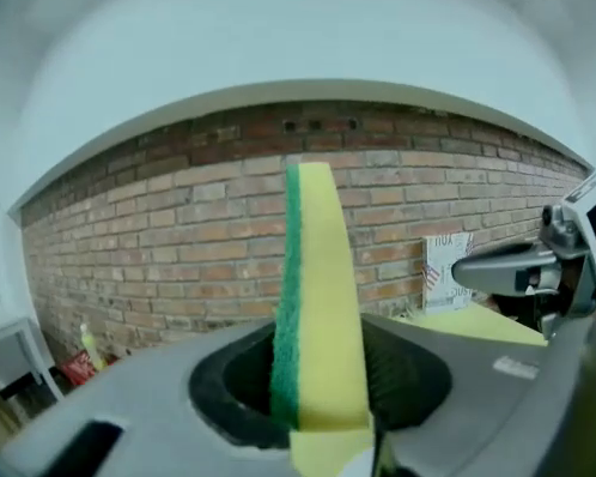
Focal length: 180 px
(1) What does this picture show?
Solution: A fisheye view from a gripper shows a yellow and green object held upright in front of a brick wall.
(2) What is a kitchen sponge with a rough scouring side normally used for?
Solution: Scrubbing and washing dishes
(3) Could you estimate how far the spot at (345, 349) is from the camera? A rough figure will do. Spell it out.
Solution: Three inches.
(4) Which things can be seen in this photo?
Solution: A yellow and green sponge, dark gripper parts, a brick wall, a yellow bottle, something red on the floor and a white printed item.
